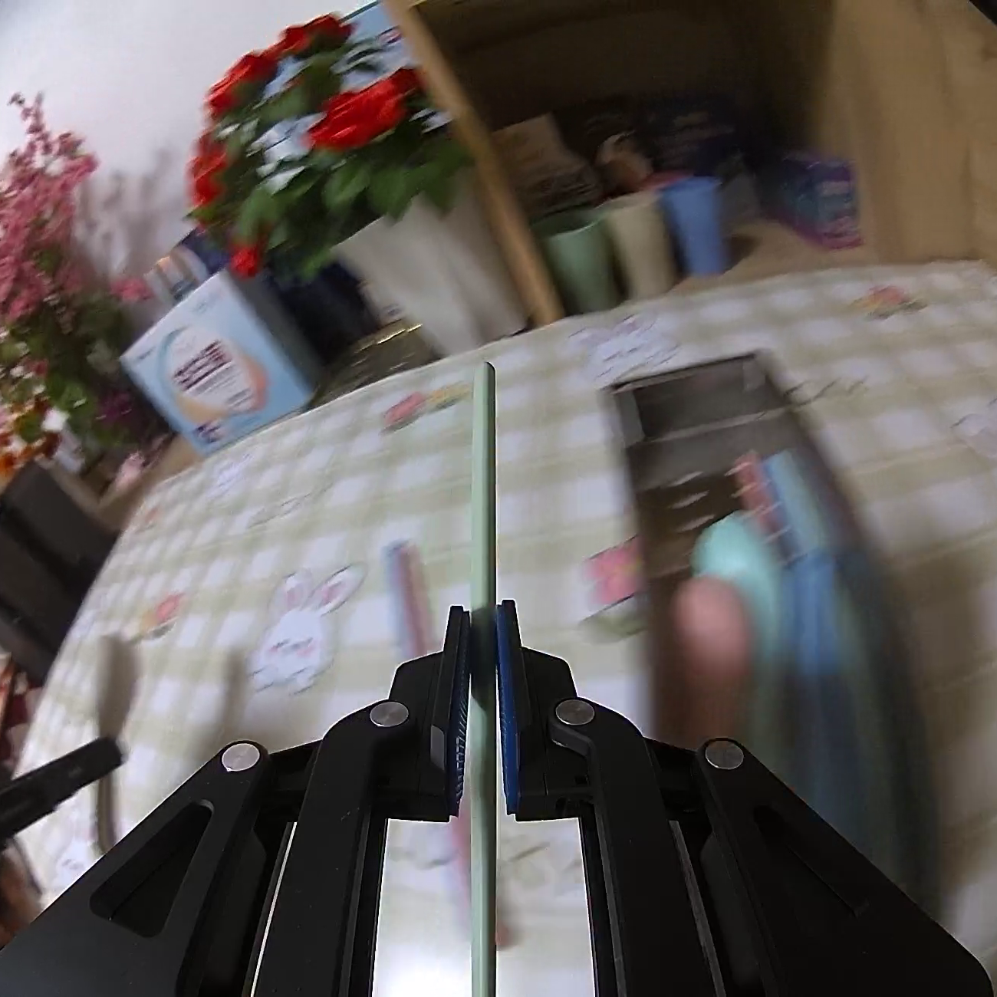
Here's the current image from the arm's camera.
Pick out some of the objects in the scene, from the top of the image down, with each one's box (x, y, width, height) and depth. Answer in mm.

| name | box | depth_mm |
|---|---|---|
| blue cup | [660, 177, 69, 98] | 377 |
| white flower pot | [336, 177, 189, 178] | 415 |
| beige cup | [602, 191, 75, 107] | 390 |
| green cup | [533, 210, 88, 104] | 391 |
| light blue box | [121, 271, 199, 184] | 590 |

